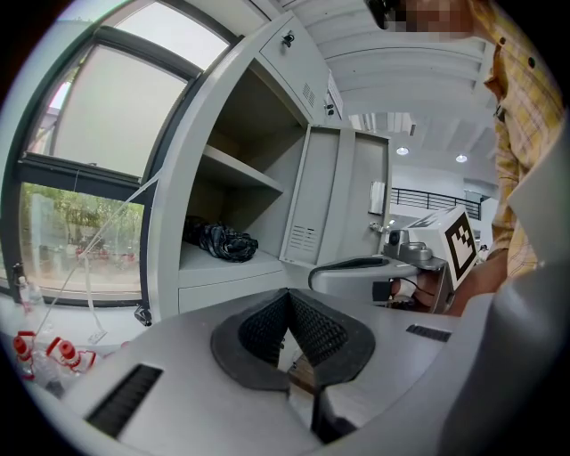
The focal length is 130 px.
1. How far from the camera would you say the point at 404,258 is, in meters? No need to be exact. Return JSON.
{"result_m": 0.12}
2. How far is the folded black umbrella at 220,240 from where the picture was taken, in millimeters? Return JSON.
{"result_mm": 259}
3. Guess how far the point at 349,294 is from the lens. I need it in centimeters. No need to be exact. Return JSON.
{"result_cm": 11}
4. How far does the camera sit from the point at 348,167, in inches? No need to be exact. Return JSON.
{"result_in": 13}
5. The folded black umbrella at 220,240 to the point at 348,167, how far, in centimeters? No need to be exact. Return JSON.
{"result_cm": 36}
